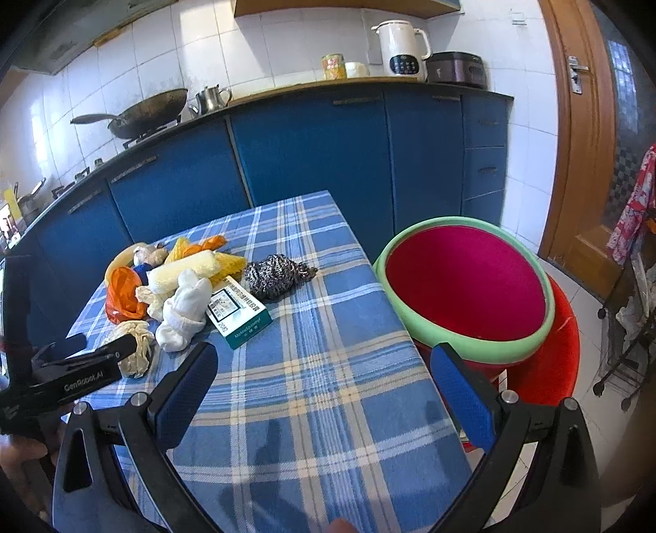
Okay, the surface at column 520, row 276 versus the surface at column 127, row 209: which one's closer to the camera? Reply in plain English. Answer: Looks like the surface at column 520, row 276.
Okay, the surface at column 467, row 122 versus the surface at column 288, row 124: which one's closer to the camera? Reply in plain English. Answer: Looks like the surface at column 288, row 124.
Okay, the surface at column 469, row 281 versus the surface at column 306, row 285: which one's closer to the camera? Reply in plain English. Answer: Looks like the surface at column 306, row 285.
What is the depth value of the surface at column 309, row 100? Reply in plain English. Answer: Its depth is about 568 millimeters.
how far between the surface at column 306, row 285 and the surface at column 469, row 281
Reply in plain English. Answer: My estimate is 294 millimeters.
